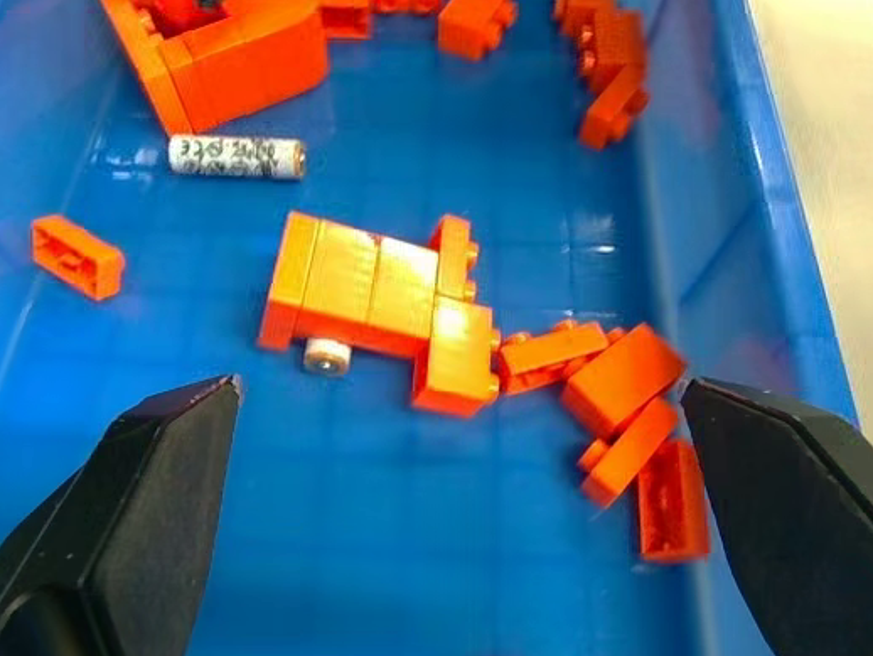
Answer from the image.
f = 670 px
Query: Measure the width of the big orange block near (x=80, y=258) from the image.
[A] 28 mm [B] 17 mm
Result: [B]
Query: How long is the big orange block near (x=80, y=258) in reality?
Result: 32 mm
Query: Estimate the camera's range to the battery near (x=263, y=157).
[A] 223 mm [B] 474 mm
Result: [A]
